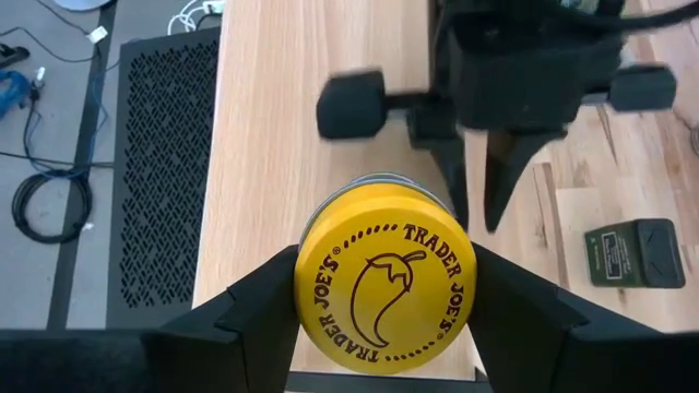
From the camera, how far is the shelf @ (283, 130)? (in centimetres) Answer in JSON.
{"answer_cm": 27.7}
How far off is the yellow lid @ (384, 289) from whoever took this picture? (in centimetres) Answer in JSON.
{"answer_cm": 8.5}
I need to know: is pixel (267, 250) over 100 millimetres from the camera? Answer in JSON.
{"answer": true}
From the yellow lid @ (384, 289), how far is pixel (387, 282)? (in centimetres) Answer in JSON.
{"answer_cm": 0.2}
